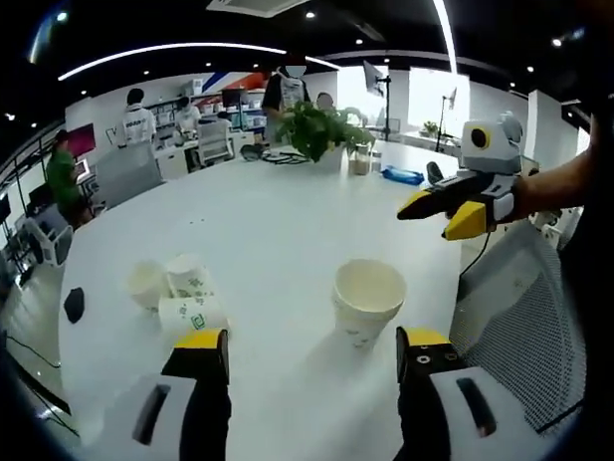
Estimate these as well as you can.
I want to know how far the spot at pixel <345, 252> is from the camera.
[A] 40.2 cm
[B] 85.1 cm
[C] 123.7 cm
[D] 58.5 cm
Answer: [A]
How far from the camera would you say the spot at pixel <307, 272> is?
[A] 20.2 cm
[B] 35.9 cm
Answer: [B]
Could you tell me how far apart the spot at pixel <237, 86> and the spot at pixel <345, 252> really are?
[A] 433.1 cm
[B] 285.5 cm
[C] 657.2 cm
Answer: [C]
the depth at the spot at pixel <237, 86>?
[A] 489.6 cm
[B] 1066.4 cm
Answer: [A]
